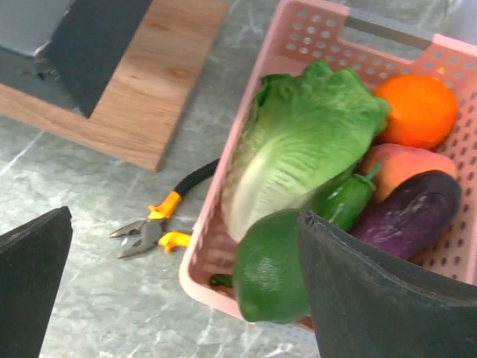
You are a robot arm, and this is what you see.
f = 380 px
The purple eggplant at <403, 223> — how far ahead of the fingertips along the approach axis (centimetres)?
6.9 cm.
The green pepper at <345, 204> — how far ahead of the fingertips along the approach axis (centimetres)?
9.2 cm.
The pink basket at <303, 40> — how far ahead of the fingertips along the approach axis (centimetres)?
28.4 cm.
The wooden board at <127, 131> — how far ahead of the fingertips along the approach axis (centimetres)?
21.4 cm.
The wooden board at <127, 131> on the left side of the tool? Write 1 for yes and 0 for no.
1
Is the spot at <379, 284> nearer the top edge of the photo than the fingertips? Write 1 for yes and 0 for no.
0.
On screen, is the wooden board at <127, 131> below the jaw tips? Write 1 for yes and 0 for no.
0.
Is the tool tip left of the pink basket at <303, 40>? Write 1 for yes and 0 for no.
1
